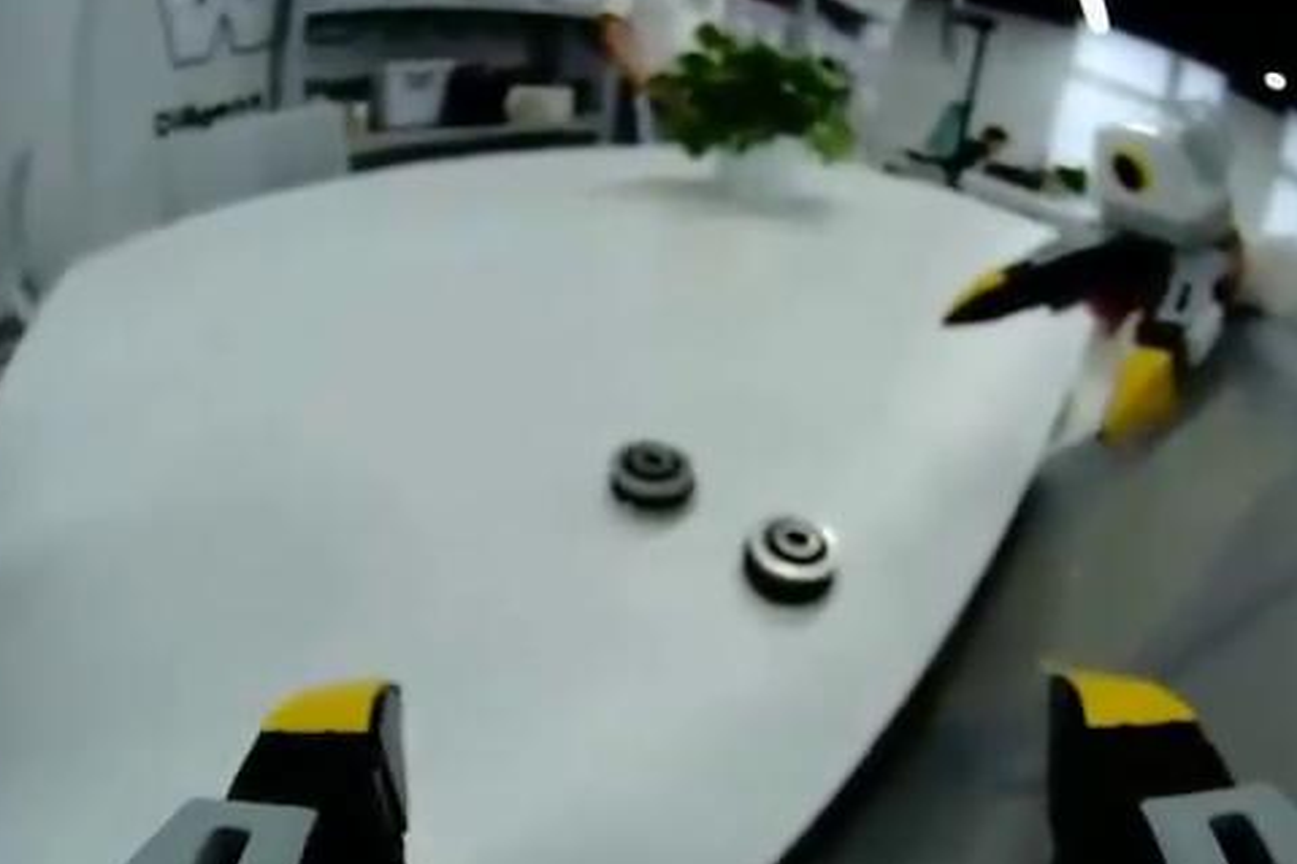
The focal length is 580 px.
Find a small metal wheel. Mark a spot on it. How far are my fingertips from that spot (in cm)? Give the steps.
Where the fingertips would meet: at (729, 689), depth ≈ 11.6 cm
Small metal wheel: at (792, 553), depth ≈ 24.7 cm
Ahead = object depth - fingertip depth = 24.7 - 11.6 = 13.1 cm
Right of the fingertips ≈ 3.1 cm
Down from the fingertips ≈ 0.1 cm
Straight-line distance = sqrt(ahead^2 + right^2 + down^2) = sqrt(13.1^2 + 3.1^2 + 0.1^2) = 13.5 cm
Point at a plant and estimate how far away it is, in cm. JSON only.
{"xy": [732, 93], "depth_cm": 80.2}
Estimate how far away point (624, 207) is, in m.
0.80
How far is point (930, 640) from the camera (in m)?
0.23
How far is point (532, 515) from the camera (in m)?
0.27
